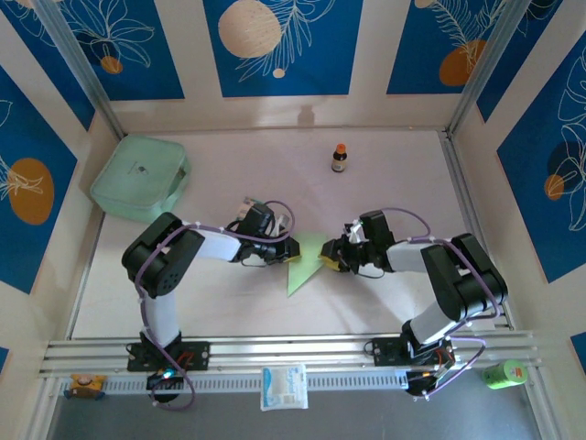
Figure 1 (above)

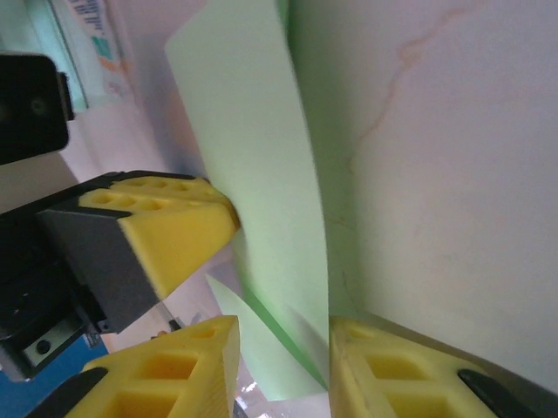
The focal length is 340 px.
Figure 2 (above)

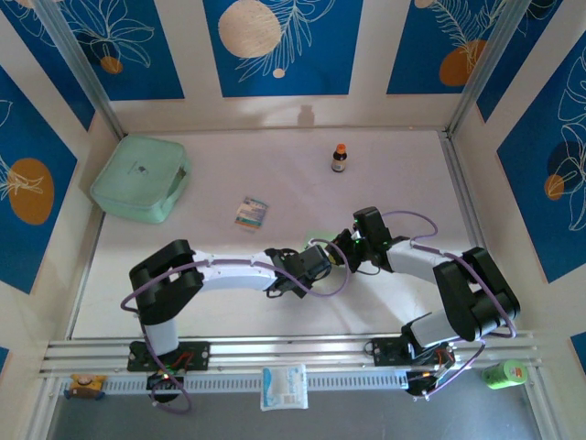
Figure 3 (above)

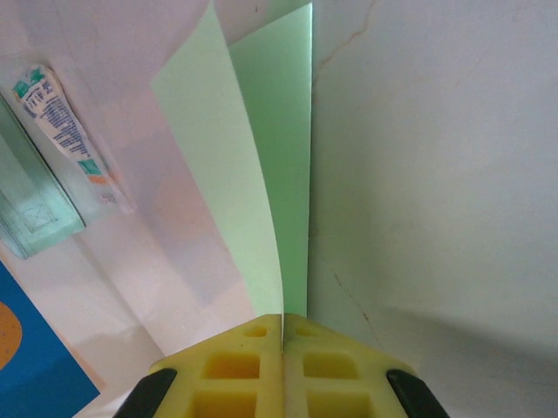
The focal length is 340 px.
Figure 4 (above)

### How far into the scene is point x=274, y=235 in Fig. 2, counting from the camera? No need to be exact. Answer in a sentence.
That's 5 inches.

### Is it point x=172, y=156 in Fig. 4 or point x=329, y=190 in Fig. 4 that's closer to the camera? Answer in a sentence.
Point x=329, y=190 in Fig. 4 is nearer.

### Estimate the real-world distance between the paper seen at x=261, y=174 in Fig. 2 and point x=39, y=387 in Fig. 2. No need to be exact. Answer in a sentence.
I'd say 30 inches.

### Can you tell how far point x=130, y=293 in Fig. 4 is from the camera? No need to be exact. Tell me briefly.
Maybe 23 inches.

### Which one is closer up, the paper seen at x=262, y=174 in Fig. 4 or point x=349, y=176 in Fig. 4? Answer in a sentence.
Point x=349, y=176 in Fig. 4 is nearer.

